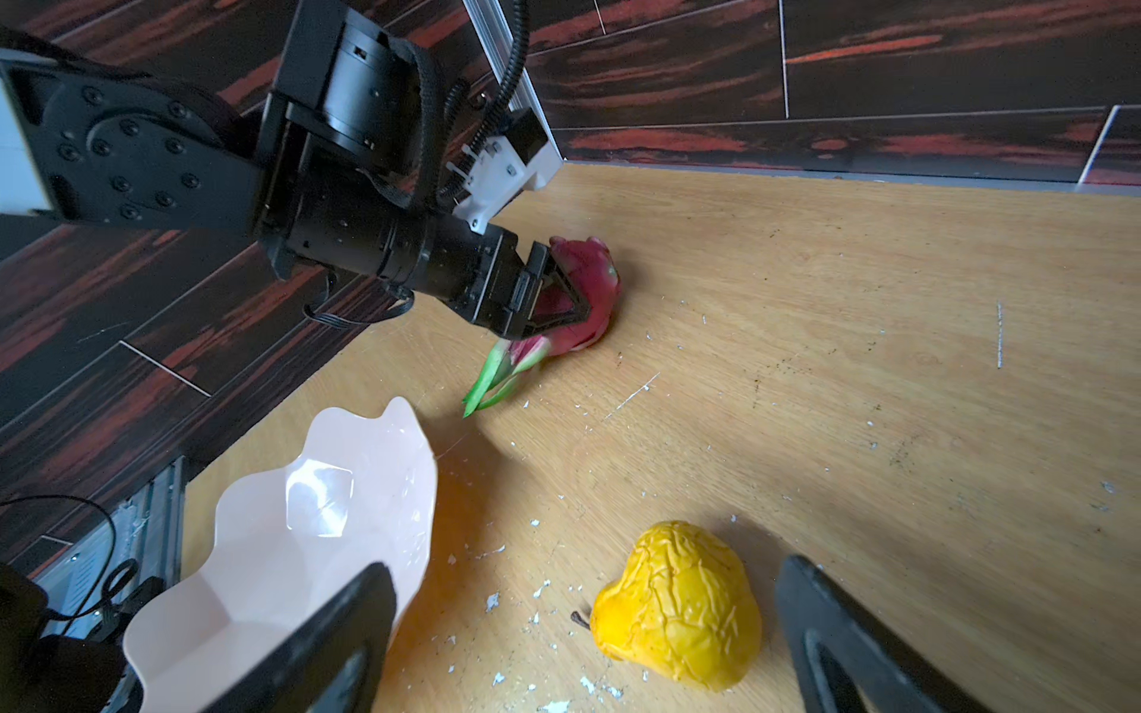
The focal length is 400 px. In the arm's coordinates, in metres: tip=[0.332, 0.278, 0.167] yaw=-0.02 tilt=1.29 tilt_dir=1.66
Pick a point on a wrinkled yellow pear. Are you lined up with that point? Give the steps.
Wrinkled yellow pear: pixel (678, 605)
Where the gripper would land if lowered vertically: (683, 678)
Error right in the image ≈ 0.005 m
Error up in the image ≈ 0.021 m
Image right, in the arm's axes = (cos(yaw), sin(yaw)) = (cos(-0.02), sin(-0.02)) = (1.000, -0.020)
Image up, in the arm's axes = (-sin(yaw), cos(yaw)) = (0.020, 1.000)
Move = error right × image right + error up × image up = 0.005 × (1.000, -0.020) + 0.021 × (0.020, 1.000) = (0.005, 0.021) m
New position = tip + move = (0.332, 0.278) + (0.005, 0.021) = (0.337, 0.299) m
Length of the move = √(0.005² + 0.021²) = 0.022 m
Lined up (within 0.02 m)? 0.022 ≥ 0.02, so no
